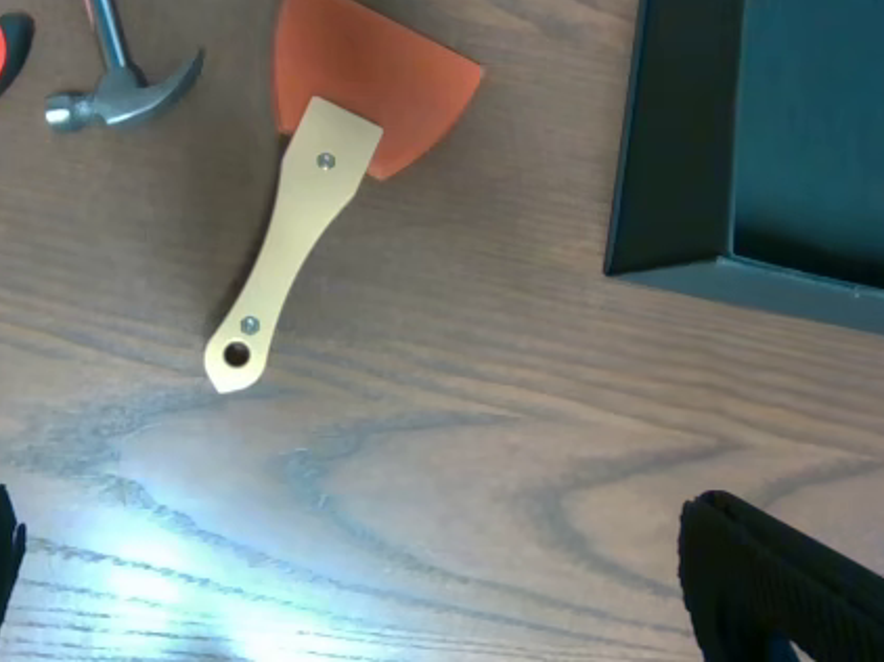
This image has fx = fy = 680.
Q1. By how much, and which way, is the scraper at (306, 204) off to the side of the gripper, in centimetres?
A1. 1.8 centimetres to the left to line up with the scraper at (306, 204).

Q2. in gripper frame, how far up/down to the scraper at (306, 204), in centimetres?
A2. The up/down offset of the scraper at (306, 204) from the tool axis, in gripper coordinates, is 2.2 centimetres down.

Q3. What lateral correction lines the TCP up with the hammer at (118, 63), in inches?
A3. Roughly 3.8 inches to the left.

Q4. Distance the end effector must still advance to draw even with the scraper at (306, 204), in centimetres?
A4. Around 19.8 centimetres to go.

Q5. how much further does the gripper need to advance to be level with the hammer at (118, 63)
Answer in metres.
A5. About 0.224 metres along the axis.

